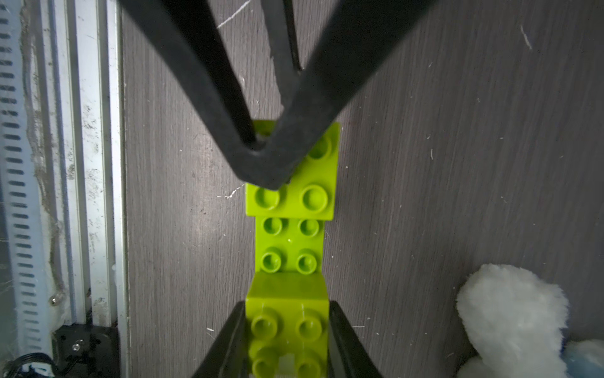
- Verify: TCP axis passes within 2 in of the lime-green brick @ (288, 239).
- Yes
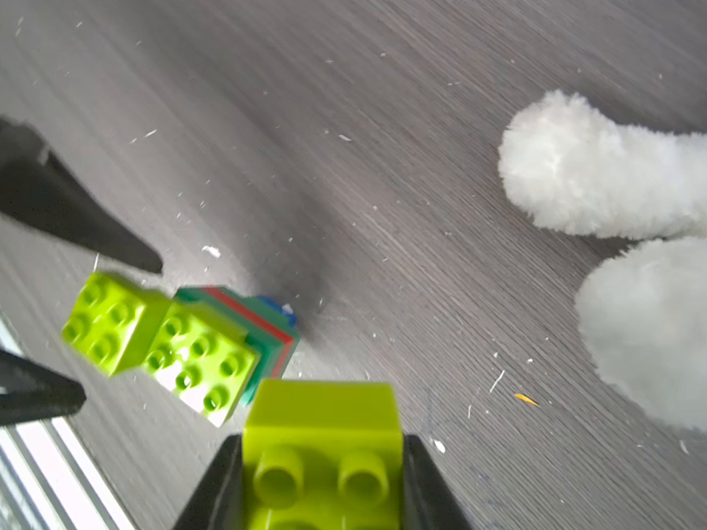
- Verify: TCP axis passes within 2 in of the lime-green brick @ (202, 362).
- No
